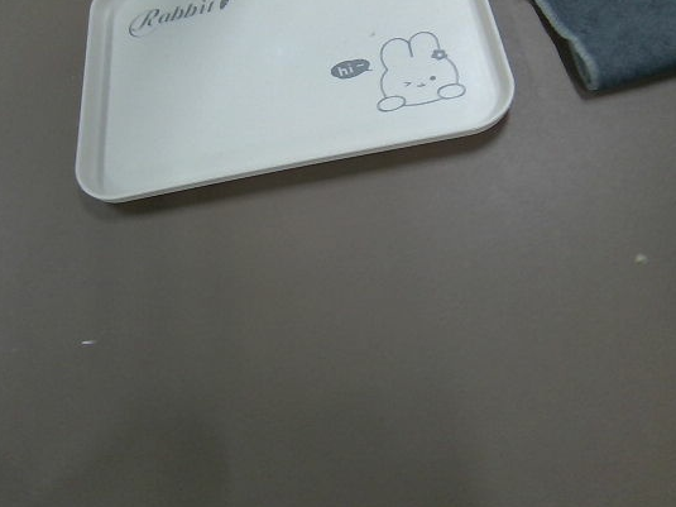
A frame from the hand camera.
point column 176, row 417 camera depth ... 34.2 cm.
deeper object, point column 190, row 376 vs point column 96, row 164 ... Point column 96, row 164.
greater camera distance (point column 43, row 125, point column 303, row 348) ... Point column 43, row 125.
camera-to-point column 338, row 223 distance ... 37.5 cm.
